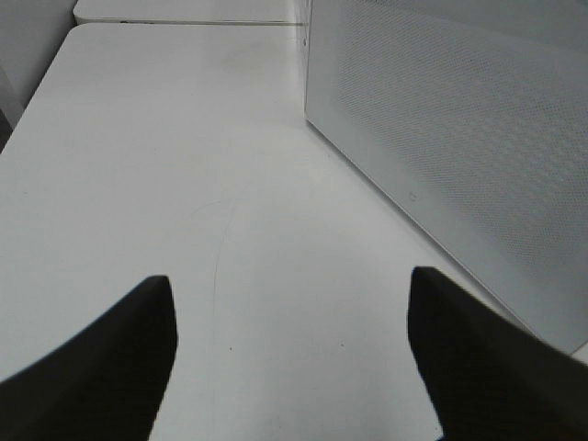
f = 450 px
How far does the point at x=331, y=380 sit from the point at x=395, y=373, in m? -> roughly 0.051 m
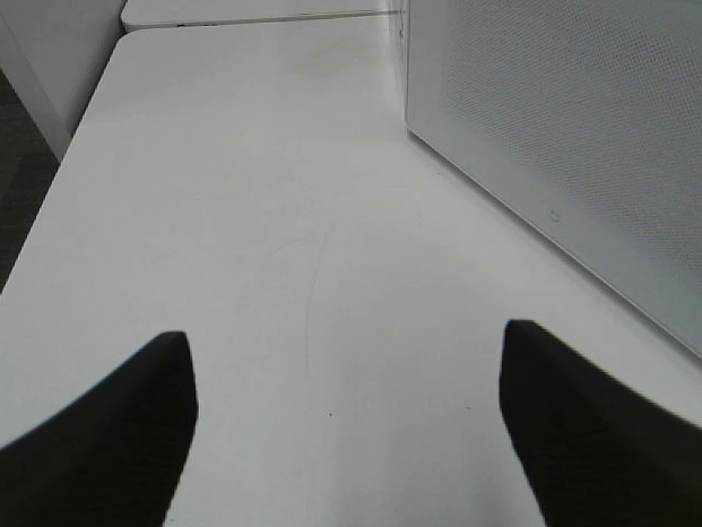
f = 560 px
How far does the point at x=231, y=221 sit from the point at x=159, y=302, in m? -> roughly 0.094 m
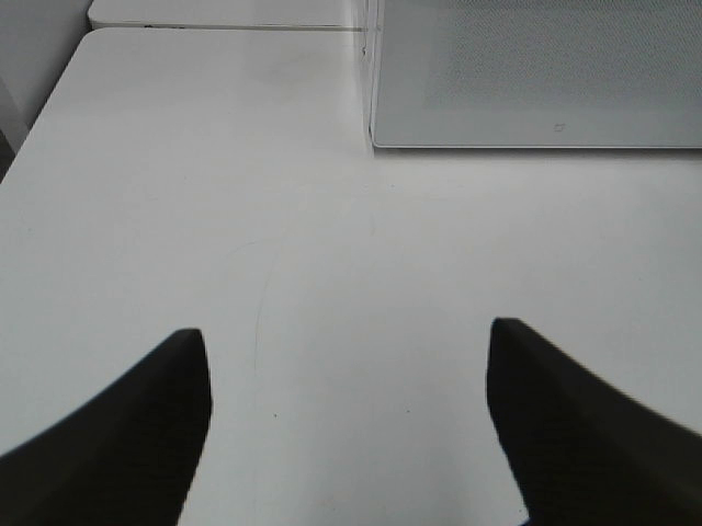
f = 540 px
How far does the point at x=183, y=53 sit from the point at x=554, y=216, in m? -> roughly 0.460 m
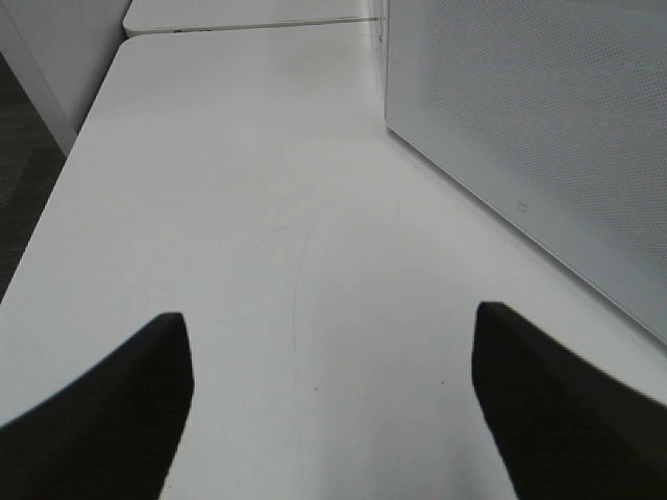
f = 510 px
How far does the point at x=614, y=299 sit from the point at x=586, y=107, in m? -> roughly 0.151 m
